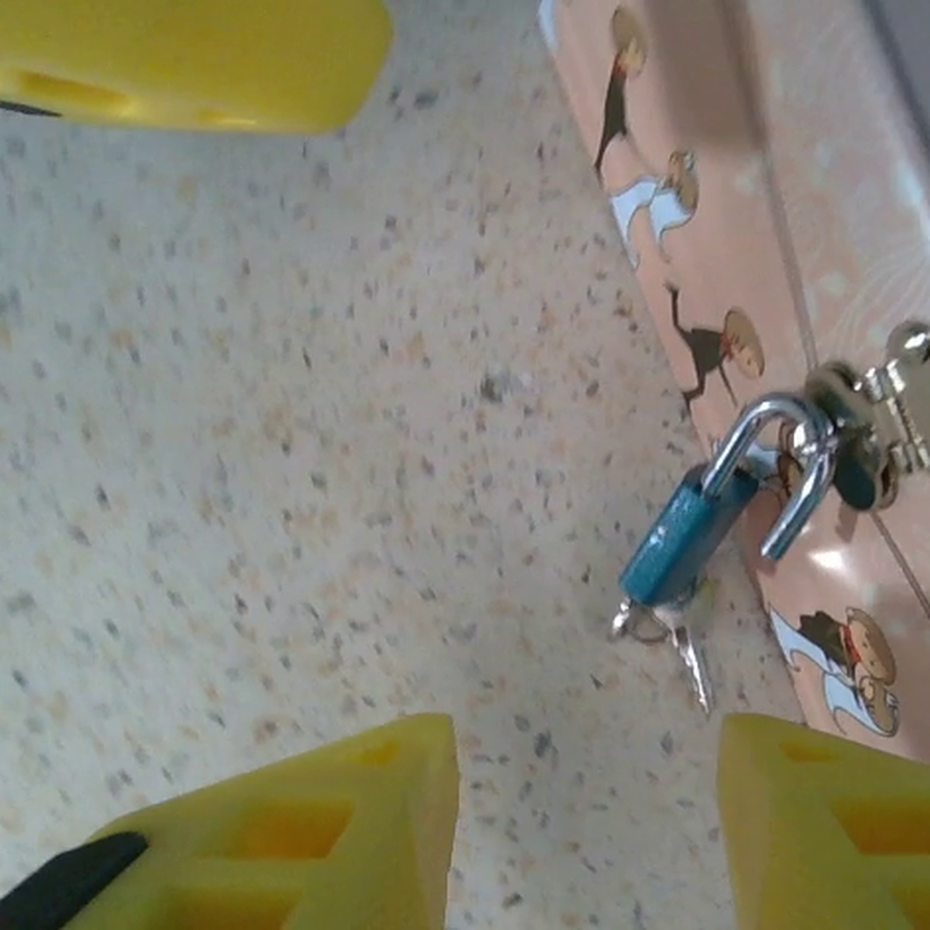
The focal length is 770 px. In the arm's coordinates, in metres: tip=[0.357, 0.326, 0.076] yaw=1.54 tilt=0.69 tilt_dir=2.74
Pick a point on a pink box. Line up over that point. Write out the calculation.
Pink box: at (731, 203)
Where the gripper would land: (497, 694)
Gap right in the image ≈ 0.029 m
Gap up in the image ≈ 0.081 m
Image right, in the arm's axes = (cos(yaw), sin(yaw)) = (cos(1.54), sin(1.54)) = (0.031, 1.000)
Image up, in the arm's axes = (-sin(yaw), cos(yaw)) = (-1.000, 0.031)
Move = gap right × image right + gap up × image up = 0.029 × (0.031, 1.000) + 0.081 × (-1.000, 0.031) = (-0.080, 0.032) m
New position = tip + move = (0.357, 0.326) + (-0.080, 0.032) = (0.277, 0.358) m
Length of the move = √((-0.080)² + 0.032²) = 0.086 m
Lined up to begin with (within 0.02 m)? 0.086 ≥ 0.02, so no
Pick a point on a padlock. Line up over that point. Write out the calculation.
Padlock: at (688, 536)
Where the gripper would land: (497, 694)
Gap right in the image ≈ 0.027 m
Gap up in the image ≈ 0.029 m
Image right, in the arm's axes = (cos(yaw), sin(yaw)) = (cos(1.54), sin(1.54)) = (0.031, 1.000)
Image up, in the arm's axes = (-sin(yaw), cos(yaw)) = (-1.000, 0.031)
Move = gap right × image right + gap up × image up = 0.027 × (0.031, 1.000) + 0.029 × (-1.000, 0.031) = (-0.028, 0.028) m
New position = tip + move = (0.357, 0.326) + (-0.028, 0.028) = (0.329, 0.354) m
Length of the move = √((-0.028)² + 0.028²) = 0.040 m
Lined up to begin with (within 0.02 m)? 0.040 ≥ 0.02, so no
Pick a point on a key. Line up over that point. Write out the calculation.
Key: at (690, 670)
Where the gripper would land: (497, 694)
Gap right in the image ≈ 0.041 m
Gap up in the image ≈ 0.003 m
Image right, in the arm's axes = (cos(yaw), sin(yaw)) = (cos(1.54), sin(1.54)) = (0.031, 1.000)
Image up, in the arm's axes = (-sin(yaw), cos(yaw)) = (-1.000, 0.031)
Move = gap right × image right + gap up × image up = 0.041 × (0.031, 1.000) + 0.003 × (-1.000, 0.031) = (-0.002, 0.041) m
New position = tip + move = (0.357, 0.326) + (-0.002, 0.041) = (0.355, 0.367) m
Length of the move = √((-0.002)² + 0.041²) = 0.041 m
Lined up to begin with (within 0.02 m)? 0.041 ≥ 0.02, so no
